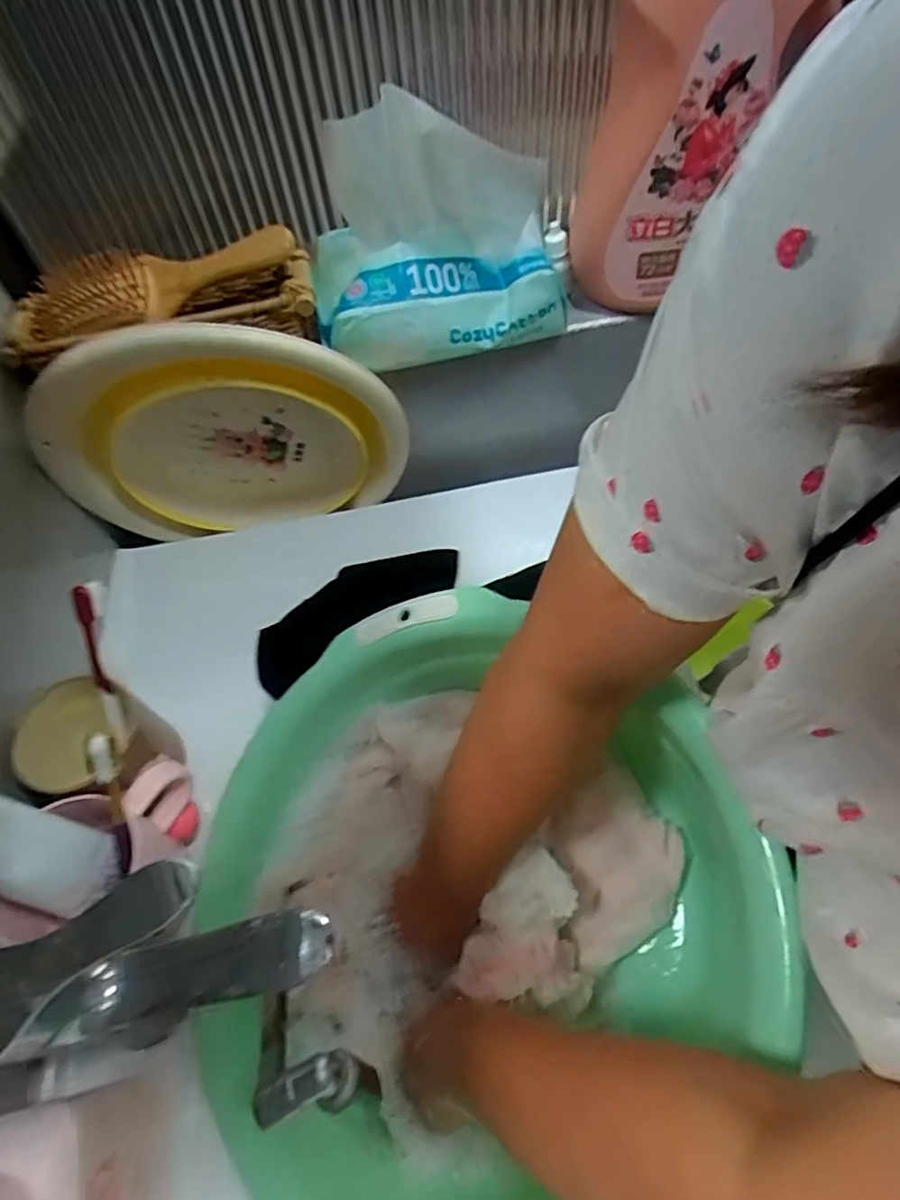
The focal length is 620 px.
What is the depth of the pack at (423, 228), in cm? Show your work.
Edge pixels: (389, 83), (389, 371)
Actual span ≈ 21.8 cm
Apparent span = 371 - 83 = 288 px
Distance from the camera = focal length · actual span / apparent span = 620 · 21.8 / 288 = 46.9 cm
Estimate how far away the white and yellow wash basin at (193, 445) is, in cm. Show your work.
Edge pixels: (33, 455), (395, 397)
Actual span ≈ 30.8 cm
Apparent span = √((395 - 33)² + (455 - 397)²) = 367 px
Distance from the camera = focal length · actual span / apparent span = 620 · 30.8 / 367 = 52.0 cm
